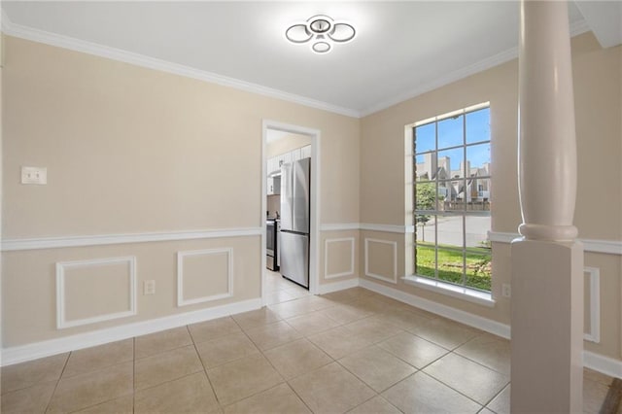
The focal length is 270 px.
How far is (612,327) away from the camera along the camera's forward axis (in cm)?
188

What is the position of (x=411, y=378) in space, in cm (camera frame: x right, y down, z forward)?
(69, 117, 182)

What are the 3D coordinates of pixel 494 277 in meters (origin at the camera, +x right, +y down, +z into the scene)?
(1.70, 0.65, 2.48)

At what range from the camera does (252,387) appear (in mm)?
1738

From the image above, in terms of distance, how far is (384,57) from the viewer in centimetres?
246

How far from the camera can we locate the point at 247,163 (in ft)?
9.91

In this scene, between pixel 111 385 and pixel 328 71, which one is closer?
pixel 111 385

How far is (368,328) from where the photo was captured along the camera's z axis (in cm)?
254

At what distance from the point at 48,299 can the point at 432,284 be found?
353cm

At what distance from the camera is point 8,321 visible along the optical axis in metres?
1.98

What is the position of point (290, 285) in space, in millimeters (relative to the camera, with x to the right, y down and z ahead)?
(-308, 1154, 3941)

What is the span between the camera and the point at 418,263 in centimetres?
336

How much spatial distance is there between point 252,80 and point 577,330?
10.2 feet

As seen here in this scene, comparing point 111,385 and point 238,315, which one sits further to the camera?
point 238,315

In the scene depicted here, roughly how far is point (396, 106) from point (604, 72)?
182 cm

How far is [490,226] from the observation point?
257cm

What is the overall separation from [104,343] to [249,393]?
4.85 feet

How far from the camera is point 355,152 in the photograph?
3.91 metres

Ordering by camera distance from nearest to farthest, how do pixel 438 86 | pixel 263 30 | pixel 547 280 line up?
pixel 547 280 → pixel 263 30 → pixel 438 86

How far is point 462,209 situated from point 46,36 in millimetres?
3984

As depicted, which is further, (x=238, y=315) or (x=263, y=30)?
(x=238, y=315)

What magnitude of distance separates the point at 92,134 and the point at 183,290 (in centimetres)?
159

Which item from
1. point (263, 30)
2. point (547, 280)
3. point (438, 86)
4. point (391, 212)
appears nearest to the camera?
point (547, 280)
